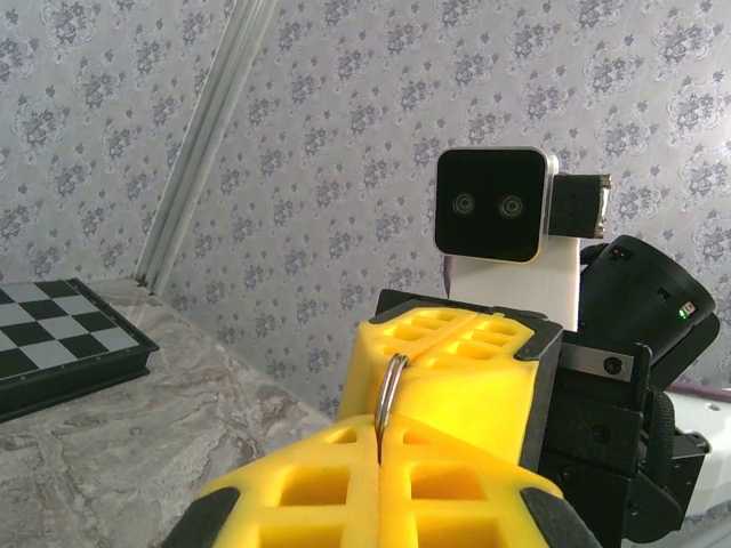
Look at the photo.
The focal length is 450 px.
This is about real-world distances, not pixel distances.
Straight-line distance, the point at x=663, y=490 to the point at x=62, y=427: 52.2 cm.
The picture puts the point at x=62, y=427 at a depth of 45.5 cm.
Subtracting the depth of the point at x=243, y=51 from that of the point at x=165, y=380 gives -14.8 cm.
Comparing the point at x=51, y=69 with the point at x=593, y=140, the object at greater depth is the point at x=593, y=140.
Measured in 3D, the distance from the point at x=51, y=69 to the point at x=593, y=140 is 69.4 cm.
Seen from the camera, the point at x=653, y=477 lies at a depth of 22.9 cm.
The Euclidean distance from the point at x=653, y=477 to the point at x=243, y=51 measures 78.5 cm.
